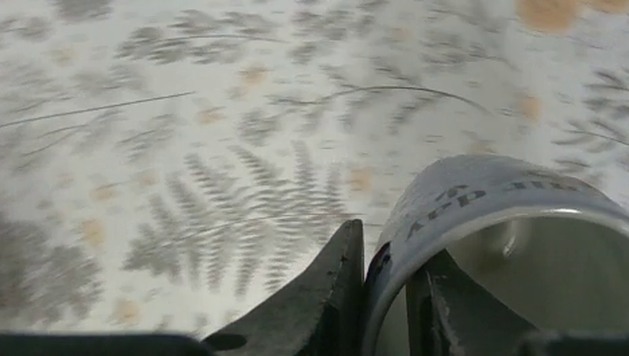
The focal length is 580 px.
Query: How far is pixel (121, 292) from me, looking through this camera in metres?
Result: 0.409 m.
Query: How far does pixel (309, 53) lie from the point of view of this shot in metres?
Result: 0.378 m.
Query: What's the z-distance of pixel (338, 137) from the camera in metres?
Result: 0.376 m.
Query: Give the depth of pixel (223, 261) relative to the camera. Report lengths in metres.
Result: 0.394 m.
